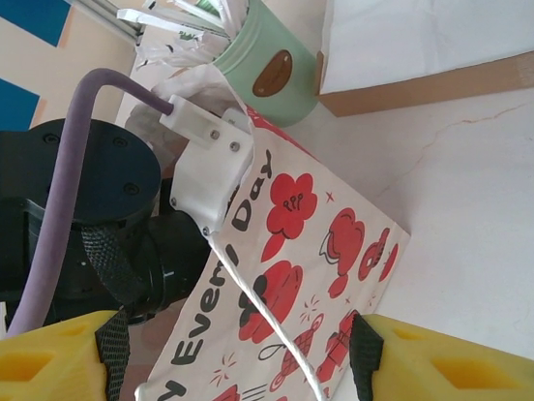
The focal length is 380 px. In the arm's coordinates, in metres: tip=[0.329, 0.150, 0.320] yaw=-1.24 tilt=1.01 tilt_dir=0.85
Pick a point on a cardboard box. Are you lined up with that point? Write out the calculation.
Cardboard box: pixel (520, 72)
Spot straight below the gripper: (462, 335)
Gap right in the image ≈ 0.085 m
Gap up in the image ≈ 0.208 m
Image right, in the arm's axes = (cos(yaw), sin(yaw)) = (cos(-1.24), sin(-1.24)) = (0.325, -0.946)
Image up, in the arm's axes = (-sin(yaw), cos(yaw)) = (0.946, 0.325)
Move = gap right × image right + gap up × image up = 0.085 × (0.325, -0.946) + 0.208 × (0.946, 0.325) = (0.224, -0.013) m
Goal = tip + move = (0.329, 0.150) + (0.224, -0.013) = (0.553, 0.137) m
Length of the move = √(0.224² + (-0.013)²) = 0.224 m
Lined up (within 0.02 m)? 0.224 ≥ 0.02, so no
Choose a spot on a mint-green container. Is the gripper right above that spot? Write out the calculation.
Mint-green container: pixel (267, 65)
Spot straight below the gripper: (462, 335)
Gap right in the image ≈ -0.120 m
Gap up in the image ≈ 0.269 m
Image right, in the arm's axes = (cos(yaw), sin(yaw)) = (cos(-1.24), sin(-1.24)) = (0.325, -0.946)
Image up, in the arm's axes = (-sin(yaw), cos(yaw)) = (0.946, 0.325)
Move = gap right × image right + gap up × image up = -0.120 × (0.325, -0.946) + 0.269 × (0.946, 0.325) = (0.215, 0.201) m
Goal = tip + move = (0.329, 0.150) + (0.215, 0.201) = (0.544, 0.351) m
Length of the move = √(0.215² + 0.201²) = 0.294 m
Lined up (within 0.02 m)? 0.294 ≥ 0.02, so no
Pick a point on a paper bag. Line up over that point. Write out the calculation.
Paper bag: pixel (316, 251)
Spot straight below the gripper: (462, 335)
Gap right in the image ≈ -0.045 m
Gap up in the image ≈ 0.048 m
Image right, in the arm's axes = (cos(yaw), sin(yaw)) = (cos(-1.24), sin(-1.24)) = (0.325, -0.946)
Image up, in the arm's axes = (-sin(yaw), cos(yaw)) = (0.946, 0.325)
Move = gap right × image right + gap up × image up = -0.045 × (0.325, -0.946) + 0.048 × (0.946, 0.325) = (0.031, 0.058) m
Goal = tip + move = (0.329, 0.150) + (0.031, 0.058) = (0.360, 0.208) m
Length of the move = √(0.031² + 0.058²) = 0.066 m
Lined up before moving (within 0.02 m)? 0.066 ≥ 0.02, so no
